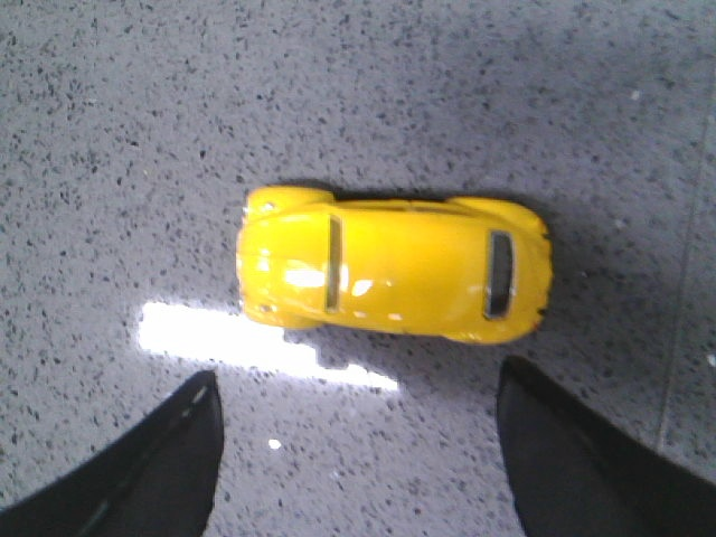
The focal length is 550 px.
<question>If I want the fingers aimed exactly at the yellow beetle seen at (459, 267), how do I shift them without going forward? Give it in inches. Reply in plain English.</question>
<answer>1.1 inches to the right and 0.4 inches up in the end effector's frame.</answer>
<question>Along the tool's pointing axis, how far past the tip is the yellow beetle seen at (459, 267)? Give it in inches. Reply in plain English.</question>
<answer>2.1 inches.</answer>
